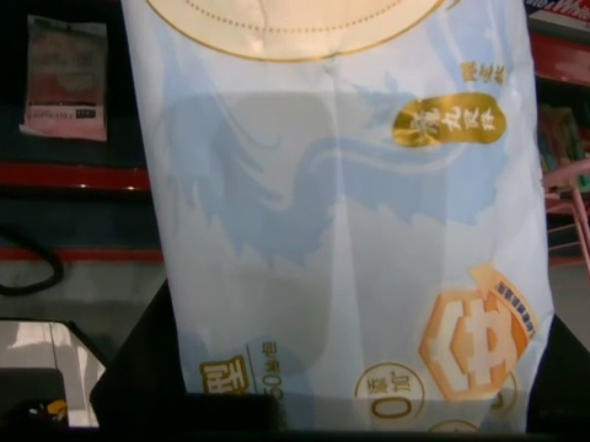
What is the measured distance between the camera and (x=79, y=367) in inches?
32.04

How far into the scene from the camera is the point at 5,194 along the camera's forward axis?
0.953m

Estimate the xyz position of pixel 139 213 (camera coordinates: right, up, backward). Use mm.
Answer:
(-400, 19, -1035)

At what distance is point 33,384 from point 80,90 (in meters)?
0.597

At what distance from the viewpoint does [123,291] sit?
1056 mm

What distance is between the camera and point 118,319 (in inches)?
41.10

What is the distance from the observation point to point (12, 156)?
62.1 centimetres

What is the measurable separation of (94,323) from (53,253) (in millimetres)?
203

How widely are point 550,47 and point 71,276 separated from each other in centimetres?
109.2

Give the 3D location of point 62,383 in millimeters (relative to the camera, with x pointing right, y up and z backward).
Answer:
(-476, -334, -820)

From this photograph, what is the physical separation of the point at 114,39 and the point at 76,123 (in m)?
0.178

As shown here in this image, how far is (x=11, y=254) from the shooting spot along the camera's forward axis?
3.202ft

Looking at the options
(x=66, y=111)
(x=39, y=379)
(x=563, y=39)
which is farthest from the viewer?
(x=39, y=379)

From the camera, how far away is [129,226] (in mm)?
1024

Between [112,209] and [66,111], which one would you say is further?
[112,209]

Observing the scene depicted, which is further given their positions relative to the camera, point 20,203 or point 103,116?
point 20,203

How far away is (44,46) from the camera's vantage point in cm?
64.8
